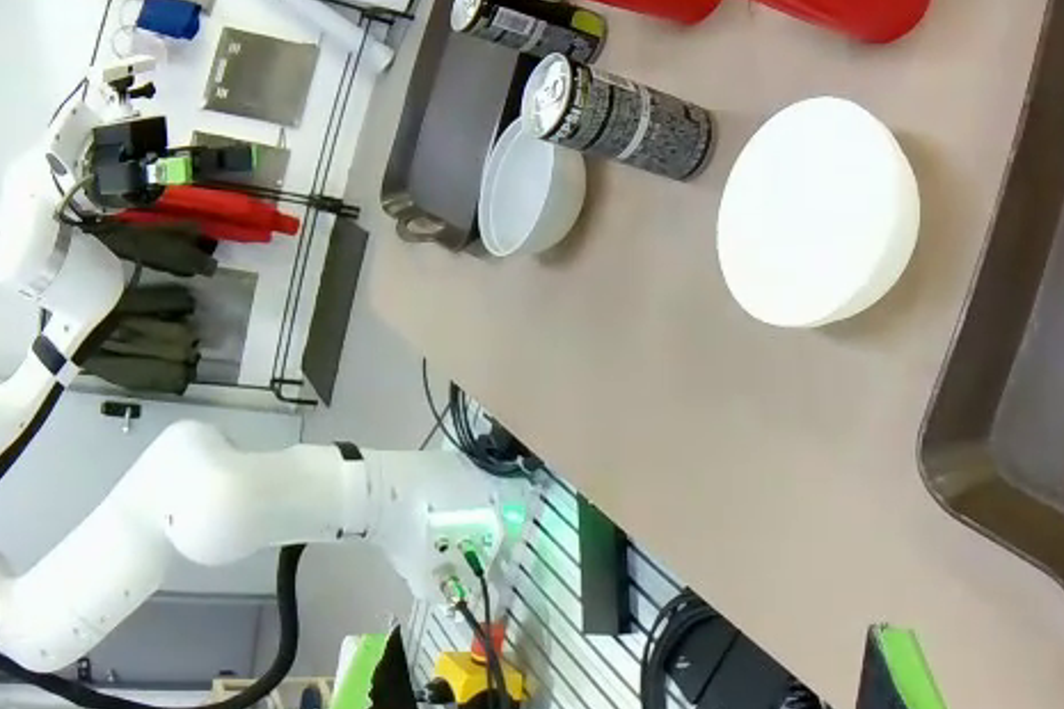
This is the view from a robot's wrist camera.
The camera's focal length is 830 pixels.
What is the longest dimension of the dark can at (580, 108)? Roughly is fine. Approx. 12 centimetres.
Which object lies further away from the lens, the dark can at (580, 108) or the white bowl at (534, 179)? The white bowl.
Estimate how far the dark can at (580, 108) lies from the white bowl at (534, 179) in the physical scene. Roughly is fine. Approx. 20 centimetres.
